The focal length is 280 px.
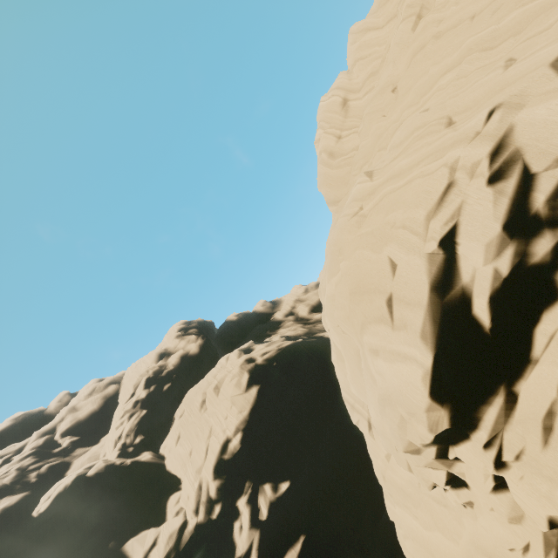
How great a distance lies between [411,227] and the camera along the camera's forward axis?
9398 millimetres

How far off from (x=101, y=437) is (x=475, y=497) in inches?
3039

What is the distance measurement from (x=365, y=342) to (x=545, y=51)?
430 inches

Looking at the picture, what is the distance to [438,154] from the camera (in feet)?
30.7

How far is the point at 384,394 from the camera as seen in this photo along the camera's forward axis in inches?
435

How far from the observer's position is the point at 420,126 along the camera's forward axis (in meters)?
11.4

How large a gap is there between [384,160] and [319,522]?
46165 millimetres

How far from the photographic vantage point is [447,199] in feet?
28.7

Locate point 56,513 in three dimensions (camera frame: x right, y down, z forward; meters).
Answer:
(-36.58, 38.58, 45.81)

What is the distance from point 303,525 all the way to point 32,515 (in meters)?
45.2

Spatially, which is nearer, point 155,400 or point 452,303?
point 452,303

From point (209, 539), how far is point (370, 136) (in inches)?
2071

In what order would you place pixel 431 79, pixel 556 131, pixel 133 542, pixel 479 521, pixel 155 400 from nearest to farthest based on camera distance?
1. pixel 556 131
2. pixel 479 521
3. pixel 431 79
4. pixel 133 542
5. pixel 155 400

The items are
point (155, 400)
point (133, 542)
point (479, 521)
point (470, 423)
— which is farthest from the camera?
point (155, 400)

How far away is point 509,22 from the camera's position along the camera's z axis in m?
10.8

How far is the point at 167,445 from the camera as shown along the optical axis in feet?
170

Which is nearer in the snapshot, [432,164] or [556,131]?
[556,131]

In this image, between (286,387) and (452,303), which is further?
(286,387)

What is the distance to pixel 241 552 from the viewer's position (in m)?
36.4

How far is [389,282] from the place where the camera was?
10.0 meters

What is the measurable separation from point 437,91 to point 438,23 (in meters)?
5.88

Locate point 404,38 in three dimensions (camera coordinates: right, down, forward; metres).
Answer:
(7.44, -14.18, 16.47)

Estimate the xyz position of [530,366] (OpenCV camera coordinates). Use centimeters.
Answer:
(761, 265, 845)
